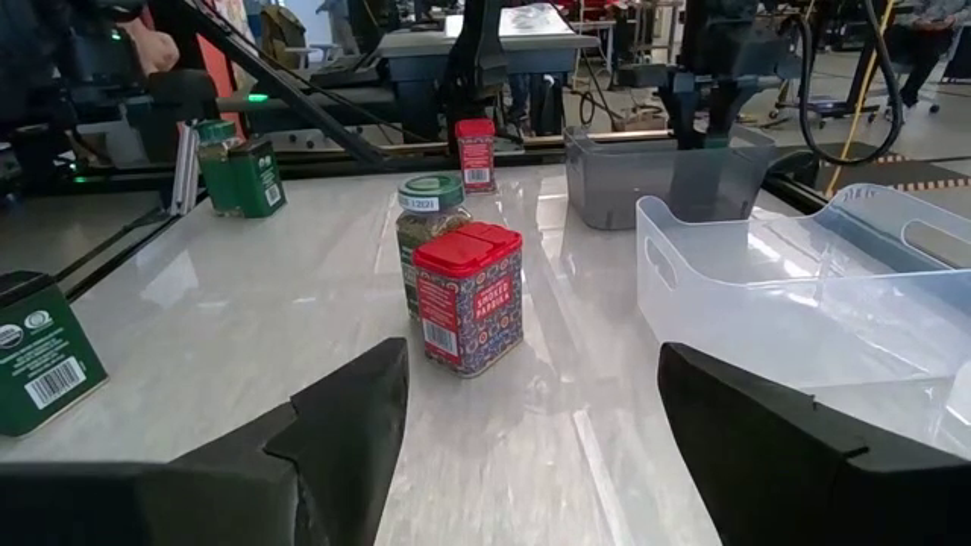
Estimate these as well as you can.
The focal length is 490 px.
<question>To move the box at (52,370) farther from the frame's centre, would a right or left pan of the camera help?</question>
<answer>Right</answer>
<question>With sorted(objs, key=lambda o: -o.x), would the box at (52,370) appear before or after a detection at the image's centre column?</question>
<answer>After</answer>
